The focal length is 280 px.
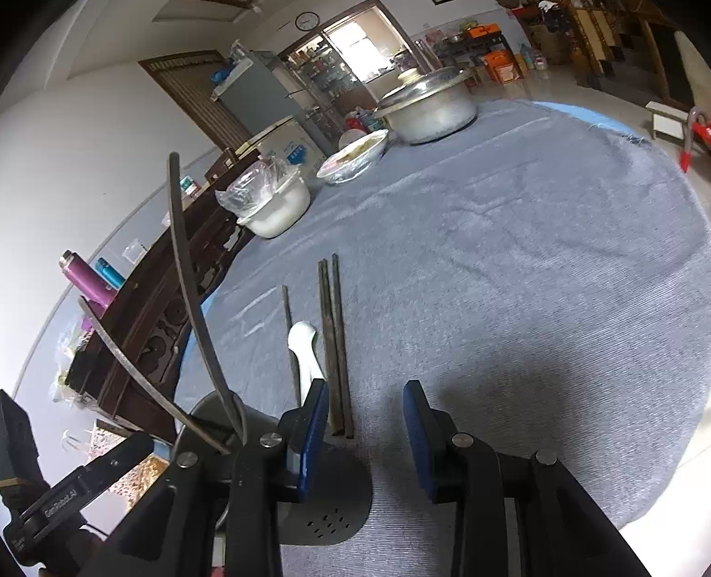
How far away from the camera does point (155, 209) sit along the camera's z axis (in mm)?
1523

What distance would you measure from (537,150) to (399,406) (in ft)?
1.126

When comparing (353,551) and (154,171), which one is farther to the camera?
(154,171)

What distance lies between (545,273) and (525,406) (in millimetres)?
100

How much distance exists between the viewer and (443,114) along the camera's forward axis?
41.9cm

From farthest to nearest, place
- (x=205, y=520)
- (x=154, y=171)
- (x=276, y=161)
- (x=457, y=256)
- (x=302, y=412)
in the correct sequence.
(x=154, y=171) > (x=276, y=161) > (x=457, y=256) > (x=302, y=412) > (x=205, y=520)

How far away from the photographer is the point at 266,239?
643 mm

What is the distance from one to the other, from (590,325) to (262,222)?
22.69 inches

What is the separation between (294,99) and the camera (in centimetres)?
241.8

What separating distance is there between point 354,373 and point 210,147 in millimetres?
2734

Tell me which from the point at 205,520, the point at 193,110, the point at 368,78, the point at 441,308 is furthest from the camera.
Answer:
the point at 368,78

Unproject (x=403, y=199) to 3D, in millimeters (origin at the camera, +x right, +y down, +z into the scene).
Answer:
(65, -123, 373)

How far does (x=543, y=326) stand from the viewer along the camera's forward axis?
0.151 metres

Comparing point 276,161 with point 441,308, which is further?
point 276,161

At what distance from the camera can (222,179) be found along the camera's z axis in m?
0.785

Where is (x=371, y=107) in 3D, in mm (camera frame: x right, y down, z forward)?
(241, -2944, 3894)

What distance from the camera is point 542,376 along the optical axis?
0.133 m

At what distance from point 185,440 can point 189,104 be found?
3109mm

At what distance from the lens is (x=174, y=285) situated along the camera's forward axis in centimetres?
55.9

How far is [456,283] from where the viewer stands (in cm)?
22.1

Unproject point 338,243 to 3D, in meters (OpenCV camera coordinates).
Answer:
(-0.024, -0.063, 0.393)

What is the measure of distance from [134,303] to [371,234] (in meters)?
0.501

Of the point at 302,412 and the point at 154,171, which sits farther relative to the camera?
the point at 154,171
